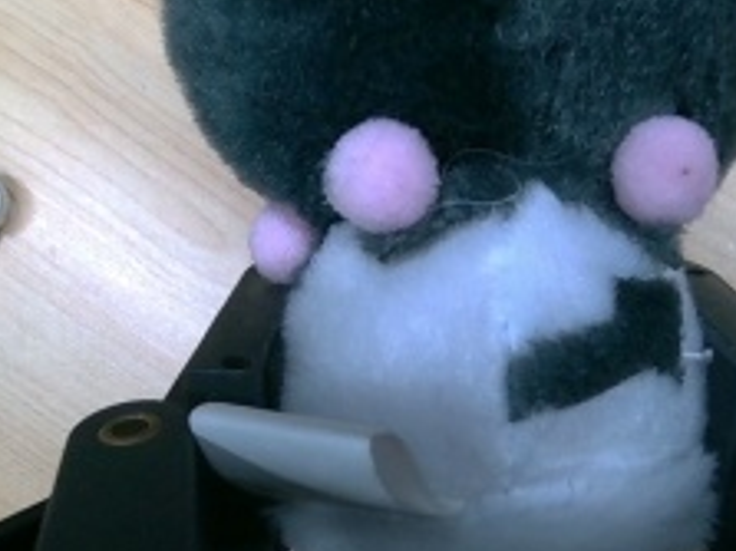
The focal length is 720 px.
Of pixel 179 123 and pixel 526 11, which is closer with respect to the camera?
pixel 526 11

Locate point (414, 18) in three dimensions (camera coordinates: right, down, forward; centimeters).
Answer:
(0.5, -2.5, 6.9)

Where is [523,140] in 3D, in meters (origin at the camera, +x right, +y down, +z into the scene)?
(0.016, -0.014, 0.072)

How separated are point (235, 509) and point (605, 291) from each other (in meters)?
0.04

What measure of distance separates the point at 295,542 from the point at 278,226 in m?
0.04

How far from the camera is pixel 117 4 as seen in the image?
0.22 m

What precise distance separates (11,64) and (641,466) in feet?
0.72

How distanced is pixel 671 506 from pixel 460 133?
0.146ft

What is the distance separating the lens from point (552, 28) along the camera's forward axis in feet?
0.22

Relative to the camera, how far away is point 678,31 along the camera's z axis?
68mm

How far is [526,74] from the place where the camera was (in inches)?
2.72

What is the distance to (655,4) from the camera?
67 millimetres

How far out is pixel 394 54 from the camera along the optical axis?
70mm

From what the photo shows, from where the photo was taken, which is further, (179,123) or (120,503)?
(179,123)

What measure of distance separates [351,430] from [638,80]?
0.144 feet

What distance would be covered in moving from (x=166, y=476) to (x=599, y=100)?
0.179ft

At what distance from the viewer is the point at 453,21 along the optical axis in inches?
2.68

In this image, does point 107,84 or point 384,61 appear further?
point 107,84

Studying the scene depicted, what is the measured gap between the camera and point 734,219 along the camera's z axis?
18.5cm

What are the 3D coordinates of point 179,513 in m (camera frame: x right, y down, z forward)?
(-0.016, 0.020, 0.061)

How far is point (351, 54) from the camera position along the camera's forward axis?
0.07 metres
